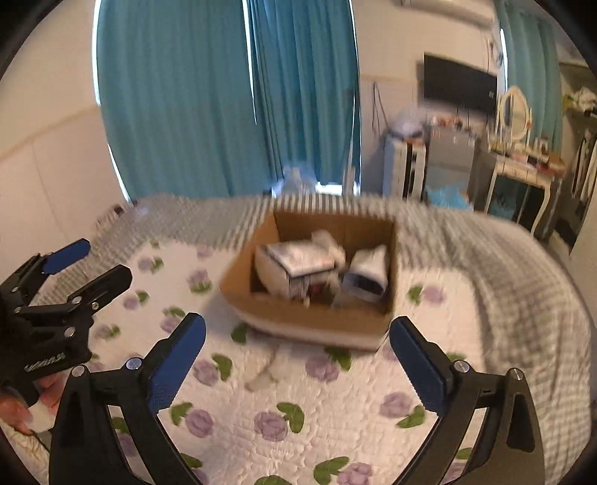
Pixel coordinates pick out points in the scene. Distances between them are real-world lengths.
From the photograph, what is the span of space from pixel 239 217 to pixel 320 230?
0.903 ft

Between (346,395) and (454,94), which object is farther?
(454,94)

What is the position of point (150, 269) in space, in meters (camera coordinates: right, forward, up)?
(-0.345, 0.458, -0.044)

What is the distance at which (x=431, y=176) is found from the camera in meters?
1.449

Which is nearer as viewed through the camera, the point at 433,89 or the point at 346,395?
the point at 346,395

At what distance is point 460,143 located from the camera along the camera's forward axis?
1235 mm

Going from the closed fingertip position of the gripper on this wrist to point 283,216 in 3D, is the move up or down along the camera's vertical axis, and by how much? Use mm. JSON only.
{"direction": "up", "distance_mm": 96}

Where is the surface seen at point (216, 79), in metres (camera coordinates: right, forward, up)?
(-0.560, 1.185, 1.176)

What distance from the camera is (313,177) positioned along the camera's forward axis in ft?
6.819

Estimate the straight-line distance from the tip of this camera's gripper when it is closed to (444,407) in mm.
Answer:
93

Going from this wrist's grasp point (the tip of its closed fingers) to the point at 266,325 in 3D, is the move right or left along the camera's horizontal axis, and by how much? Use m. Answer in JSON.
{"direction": "left", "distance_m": 0.043}

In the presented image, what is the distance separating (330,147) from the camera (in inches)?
77.44

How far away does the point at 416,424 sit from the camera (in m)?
0.204

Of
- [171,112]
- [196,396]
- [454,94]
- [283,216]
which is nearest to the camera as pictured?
[196,396]

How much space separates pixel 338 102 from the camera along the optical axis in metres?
1.698

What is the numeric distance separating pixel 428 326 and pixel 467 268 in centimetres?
17.4

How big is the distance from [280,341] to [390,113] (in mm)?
1970

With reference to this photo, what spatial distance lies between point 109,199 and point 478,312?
1159mm

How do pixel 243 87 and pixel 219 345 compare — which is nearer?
pixel 219 345

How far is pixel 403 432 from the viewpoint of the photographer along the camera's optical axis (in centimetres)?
19.9

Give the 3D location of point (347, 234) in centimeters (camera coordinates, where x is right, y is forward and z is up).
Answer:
(8.4, 38.2, 2.6)

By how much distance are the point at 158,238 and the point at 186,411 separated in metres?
0.449

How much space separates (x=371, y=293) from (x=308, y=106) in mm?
2014

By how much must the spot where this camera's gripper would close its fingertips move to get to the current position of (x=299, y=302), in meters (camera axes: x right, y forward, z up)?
(0.001, 0.199, -0.038)

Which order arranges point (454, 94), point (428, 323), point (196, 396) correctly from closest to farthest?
point (196, 396)
point (428, 323)
point (454, 94)

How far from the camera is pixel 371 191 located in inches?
81.21

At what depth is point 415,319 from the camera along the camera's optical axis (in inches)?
12.67
